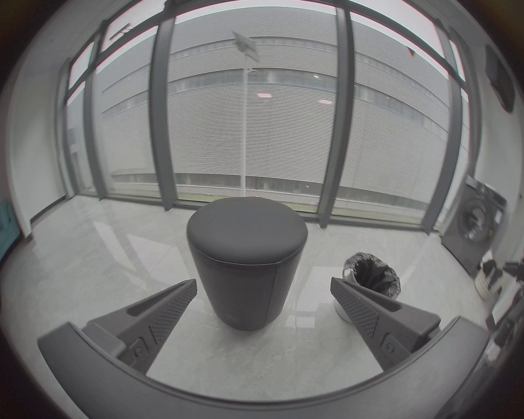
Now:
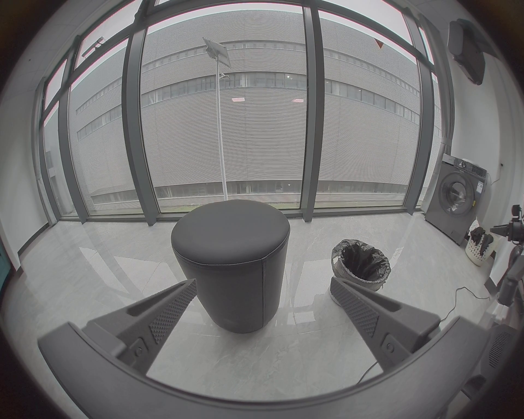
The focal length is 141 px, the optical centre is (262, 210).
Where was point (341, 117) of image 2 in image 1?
[368, 123]
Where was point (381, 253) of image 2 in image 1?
[393, 272]
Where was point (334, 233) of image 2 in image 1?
[348, 243]
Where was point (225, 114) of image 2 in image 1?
[250, 108]
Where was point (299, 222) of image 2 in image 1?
[314, 227]
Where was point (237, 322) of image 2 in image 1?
[239, 319]
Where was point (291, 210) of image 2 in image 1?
[308, 213]
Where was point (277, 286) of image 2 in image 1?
[285, 290]
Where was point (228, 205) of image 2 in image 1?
[247, 202]
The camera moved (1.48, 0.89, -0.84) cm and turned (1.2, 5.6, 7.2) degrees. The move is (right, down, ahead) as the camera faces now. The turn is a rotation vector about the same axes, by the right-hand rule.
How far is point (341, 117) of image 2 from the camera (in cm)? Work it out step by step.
Match in image 1: (368, 123)
Lens distortion: too large to triangulate
Estimated depth: about 94.1 cm
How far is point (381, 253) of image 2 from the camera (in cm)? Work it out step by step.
Match in image 1: (393, 272)
Lens distortion: too large to triangulate
Estimated depth: about 49.5 cm
